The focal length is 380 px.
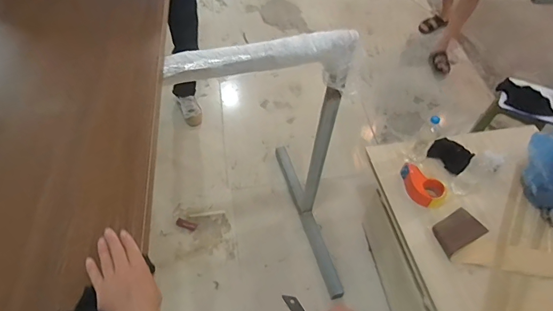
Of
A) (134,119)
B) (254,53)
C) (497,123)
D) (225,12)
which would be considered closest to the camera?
(134,119)

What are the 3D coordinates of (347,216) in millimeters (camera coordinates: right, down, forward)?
(323, 280, 1736)

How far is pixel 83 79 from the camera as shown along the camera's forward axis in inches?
33.97

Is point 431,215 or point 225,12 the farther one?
point 225,12

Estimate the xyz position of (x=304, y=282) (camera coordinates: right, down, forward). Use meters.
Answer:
(0.115, 0.532, 1.575)

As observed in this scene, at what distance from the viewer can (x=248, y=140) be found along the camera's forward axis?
6.913ft

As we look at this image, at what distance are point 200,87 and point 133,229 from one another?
1.75 meters

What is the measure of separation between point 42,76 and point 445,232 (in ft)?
4.27

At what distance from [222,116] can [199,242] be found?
0.82 metres

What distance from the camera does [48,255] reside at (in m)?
0.58

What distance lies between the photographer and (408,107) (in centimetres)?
230.1

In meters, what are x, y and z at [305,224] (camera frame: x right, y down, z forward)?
(0.132, 0.314, 1.725)

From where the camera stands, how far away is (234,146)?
2.10 metres

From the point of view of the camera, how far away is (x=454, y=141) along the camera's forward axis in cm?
157.8

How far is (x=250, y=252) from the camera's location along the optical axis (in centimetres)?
165.9

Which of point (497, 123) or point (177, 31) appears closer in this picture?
point (177, 31)

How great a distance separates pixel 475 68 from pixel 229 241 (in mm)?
1997

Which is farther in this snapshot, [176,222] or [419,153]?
[176,222]

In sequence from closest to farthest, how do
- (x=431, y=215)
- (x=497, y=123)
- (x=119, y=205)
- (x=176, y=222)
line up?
(x=119, y=205) < (x=431, y=215) < (x=176, y=222) < (x=497, y=123)

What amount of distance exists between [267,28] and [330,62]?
1.85 m

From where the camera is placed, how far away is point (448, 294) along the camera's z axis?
1.20 meters

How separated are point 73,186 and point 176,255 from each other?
991 millimetres

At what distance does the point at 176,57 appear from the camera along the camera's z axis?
3.187ft
